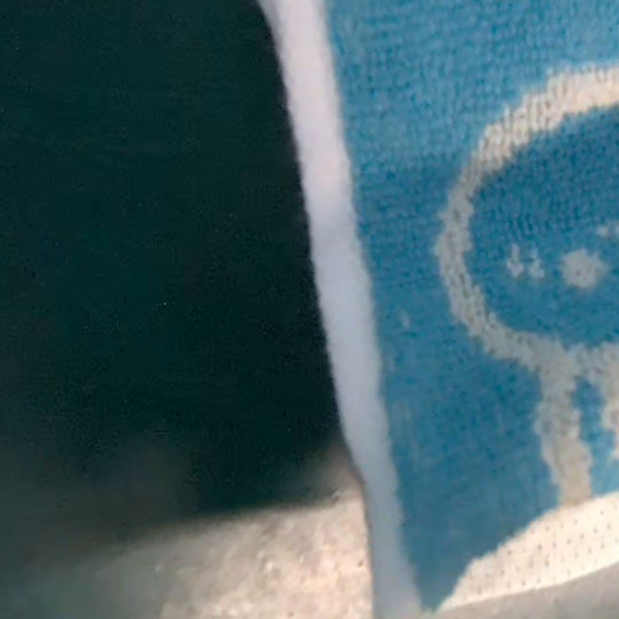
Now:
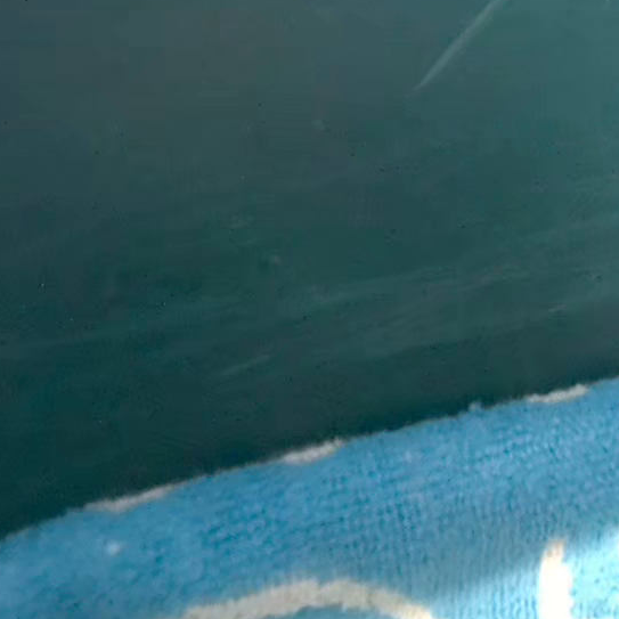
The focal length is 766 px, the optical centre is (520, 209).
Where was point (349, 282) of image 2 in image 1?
out of view
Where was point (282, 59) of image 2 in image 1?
out of view
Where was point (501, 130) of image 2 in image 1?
out of view
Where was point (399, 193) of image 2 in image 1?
out of view
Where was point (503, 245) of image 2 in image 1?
out of view
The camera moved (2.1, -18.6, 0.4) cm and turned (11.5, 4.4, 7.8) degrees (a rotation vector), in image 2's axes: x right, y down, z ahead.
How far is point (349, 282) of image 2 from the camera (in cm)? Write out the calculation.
Match in image 1: out of view, so can't triangulate
Estimated depth ~ 11.1 cm
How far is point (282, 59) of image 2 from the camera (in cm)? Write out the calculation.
Match in image 1: out of view, so can't triangulate
Estimated depth ~ 10.7 cm
